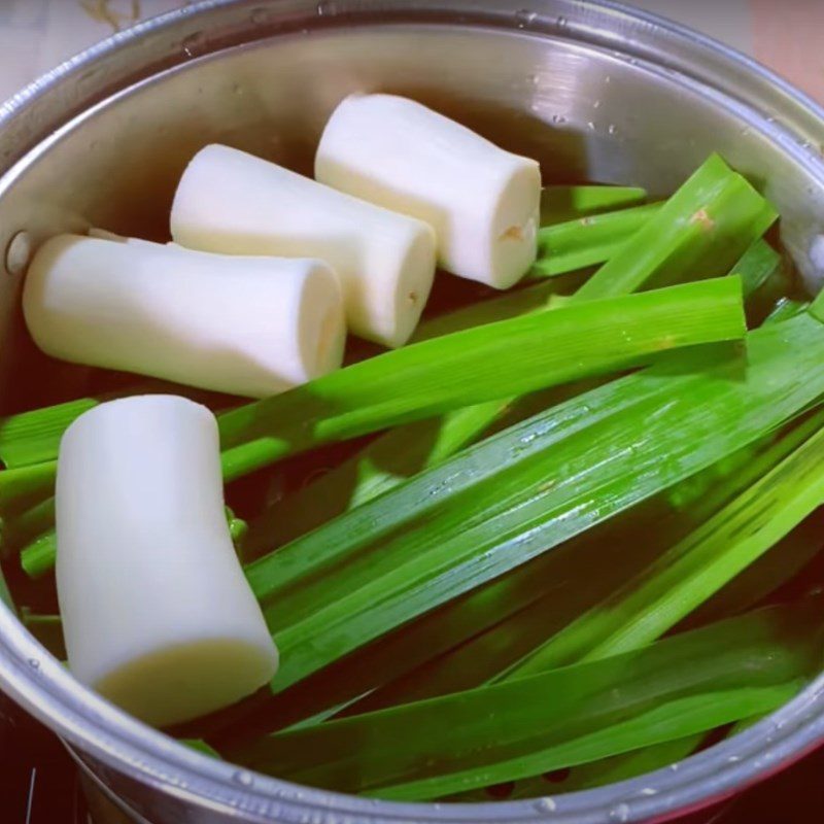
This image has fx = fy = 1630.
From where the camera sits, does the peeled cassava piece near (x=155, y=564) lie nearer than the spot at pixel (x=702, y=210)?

yes

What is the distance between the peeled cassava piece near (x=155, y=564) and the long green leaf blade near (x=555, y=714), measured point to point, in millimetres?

approx 128 mm

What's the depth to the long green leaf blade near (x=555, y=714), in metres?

It's 0.491 m away.

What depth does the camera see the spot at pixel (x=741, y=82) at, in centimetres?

59.9 cm from the camera.

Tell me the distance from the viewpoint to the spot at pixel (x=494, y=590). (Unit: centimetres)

51.9 cm.

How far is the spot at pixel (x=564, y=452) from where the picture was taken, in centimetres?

About 53.0 cm from the camera.

